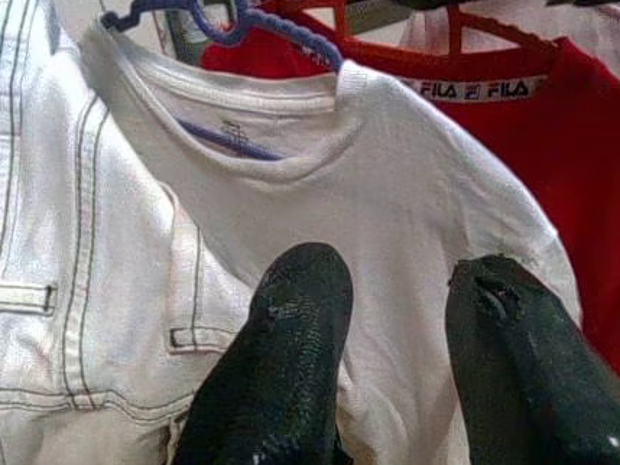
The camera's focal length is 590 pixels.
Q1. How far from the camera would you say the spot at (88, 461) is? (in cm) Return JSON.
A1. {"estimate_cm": 22.8}

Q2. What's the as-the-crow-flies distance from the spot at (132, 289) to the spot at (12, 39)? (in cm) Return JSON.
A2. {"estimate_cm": 10.5}

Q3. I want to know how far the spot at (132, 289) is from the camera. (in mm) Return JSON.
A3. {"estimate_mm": 203}

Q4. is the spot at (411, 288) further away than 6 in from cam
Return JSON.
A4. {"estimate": true}

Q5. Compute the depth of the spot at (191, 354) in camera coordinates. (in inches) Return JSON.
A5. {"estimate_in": 8.0}

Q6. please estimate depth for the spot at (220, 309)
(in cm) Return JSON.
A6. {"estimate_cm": 19.7}

